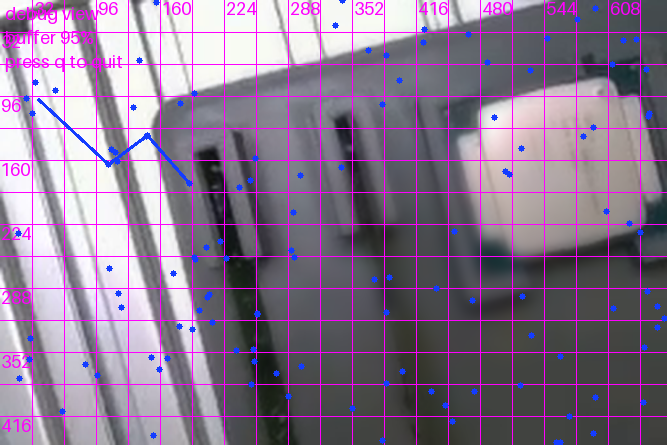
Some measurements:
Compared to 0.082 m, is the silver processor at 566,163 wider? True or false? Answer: false
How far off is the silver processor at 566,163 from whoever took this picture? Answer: 0.266 m
